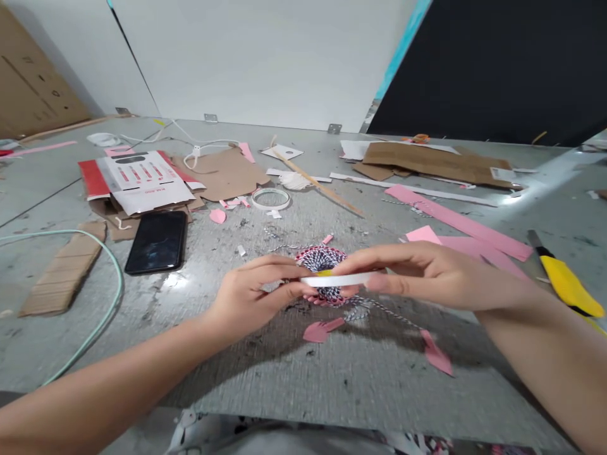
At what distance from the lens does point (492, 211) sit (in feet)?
1.778

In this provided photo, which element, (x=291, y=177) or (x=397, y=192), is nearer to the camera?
(x=291, y=177)

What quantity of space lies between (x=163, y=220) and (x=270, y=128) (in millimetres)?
696

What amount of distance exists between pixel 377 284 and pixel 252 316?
0.119 metres

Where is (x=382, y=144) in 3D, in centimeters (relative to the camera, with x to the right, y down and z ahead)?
(24.7, -35.3, 67.5)

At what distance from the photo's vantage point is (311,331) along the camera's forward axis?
0.842 feet

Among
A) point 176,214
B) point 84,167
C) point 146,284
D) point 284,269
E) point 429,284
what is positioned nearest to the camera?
point 429,284

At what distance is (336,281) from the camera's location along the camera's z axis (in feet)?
0.635

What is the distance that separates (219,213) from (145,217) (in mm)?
134

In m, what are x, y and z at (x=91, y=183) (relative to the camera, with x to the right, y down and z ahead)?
(-0.442, -0.122, 0.363)

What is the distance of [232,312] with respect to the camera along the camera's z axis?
7.11 inches

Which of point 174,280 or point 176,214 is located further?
point 176,214

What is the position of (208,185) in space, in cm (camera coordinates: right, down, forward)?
(-23.0, -13.6, 45.5)

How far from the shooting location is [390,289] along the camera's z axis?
6.72 inches

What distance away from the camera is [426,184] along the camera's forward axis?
1.937ft

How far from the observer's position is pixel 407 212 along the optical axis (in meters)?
0.484

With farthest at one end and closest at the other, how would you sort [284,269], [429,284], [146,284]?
1. [146,284]
2. [284,269]
3. [429,284]

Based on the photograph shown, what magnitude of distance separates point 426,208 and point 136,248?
0.601 m

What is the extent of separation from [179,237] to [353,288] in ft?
0.969

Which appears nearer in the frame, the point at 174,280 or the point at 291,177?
the point at 174,280

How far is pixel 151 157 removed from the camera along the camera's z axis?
46.4cm

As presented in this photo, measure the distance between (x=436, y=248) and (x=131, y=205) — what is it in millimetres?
479

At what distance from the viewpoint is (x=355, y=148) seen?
671mm
